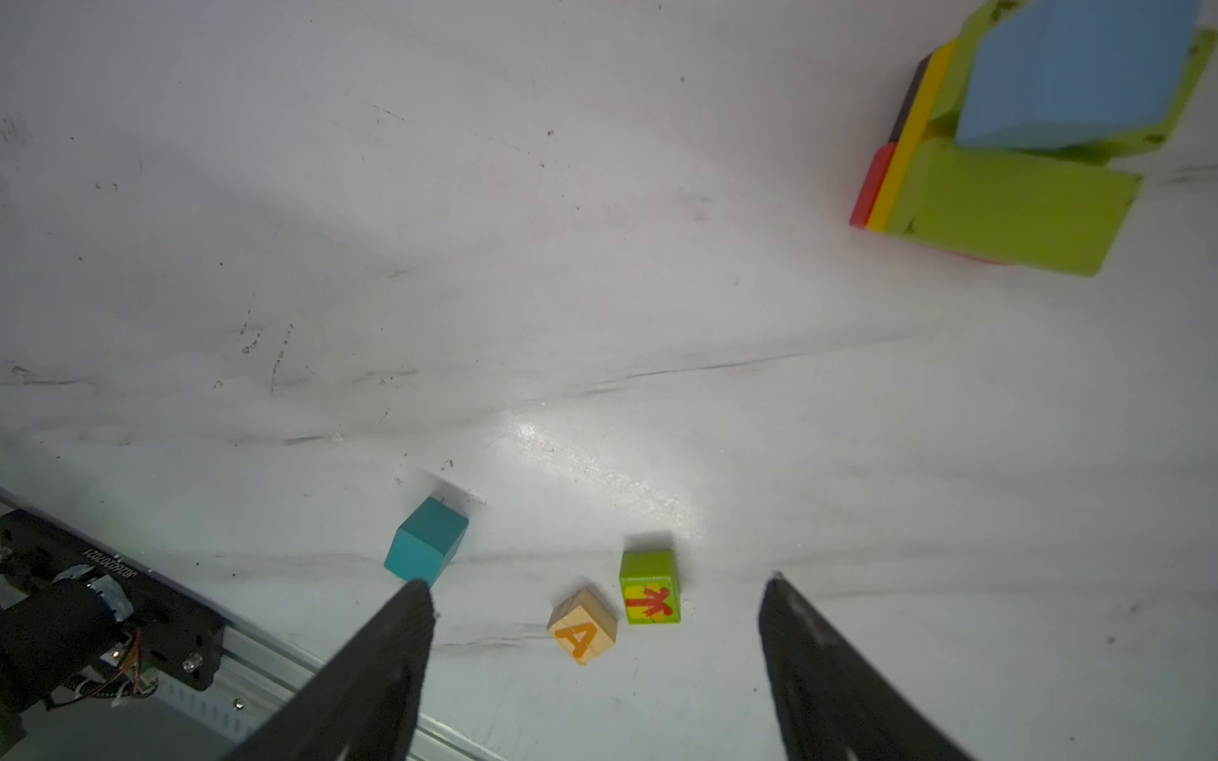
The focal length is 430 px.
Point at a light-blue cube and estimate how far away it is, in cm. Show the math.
Location: (429, 534)
Opposite edges: (399, 527), (451, 558)
Apparent span = sqrt((451 - 399)^2 + (558 - 527)^2) = 61 px
True span: about 3.3 cm
Depth = focal length * true span / apparent span = 430 * 3.3 / 61 = 23.3 cm
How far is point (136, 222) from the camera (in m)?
0.257
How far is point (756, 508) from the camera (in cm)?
22.4
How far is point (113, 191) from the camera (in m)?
0.255
